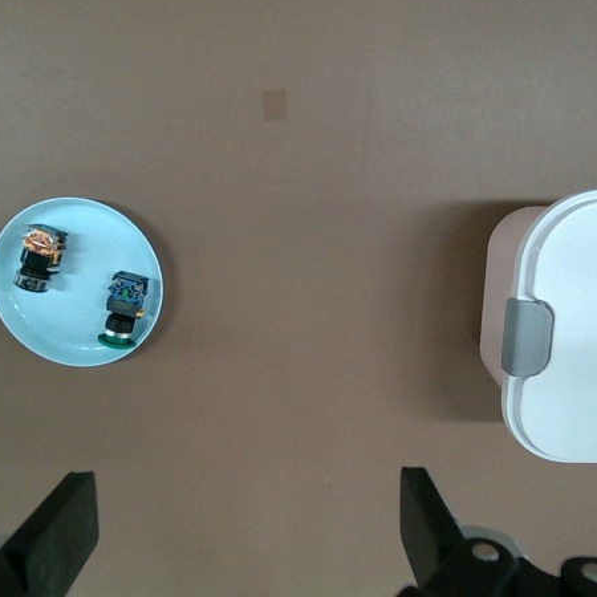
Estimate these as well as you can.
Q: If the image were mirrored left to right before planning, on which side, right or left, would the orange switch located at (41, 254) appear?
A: Right.
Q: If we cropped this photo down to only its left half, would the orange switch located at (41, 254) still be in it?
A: Yes.
